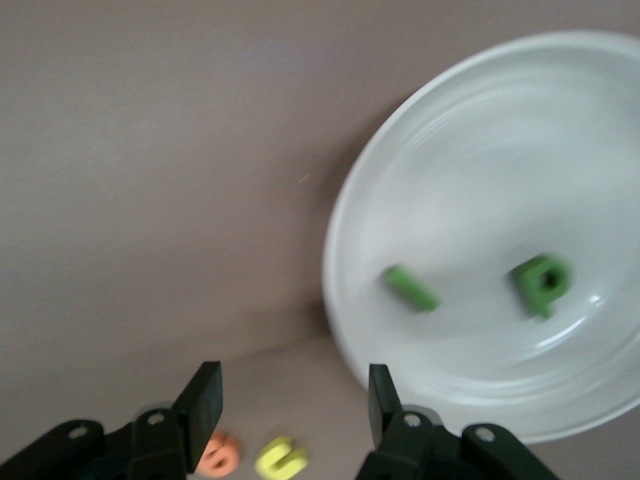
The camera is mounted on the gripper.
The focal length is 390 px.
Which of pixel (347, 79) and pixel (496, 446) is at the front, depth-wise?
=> Pixel (496, 446)
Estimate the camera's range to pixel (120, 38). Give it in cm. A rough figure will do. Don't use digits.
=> Eighteen centimetres
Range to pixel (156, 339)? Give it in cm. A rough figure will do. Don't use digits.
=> Twenty-two centimetres
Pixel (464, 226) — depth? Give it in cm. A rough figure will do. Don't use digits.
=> Nineteen centimetres
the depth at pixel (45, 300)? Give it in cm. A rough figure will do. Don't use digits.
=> Twenty-one centimetres
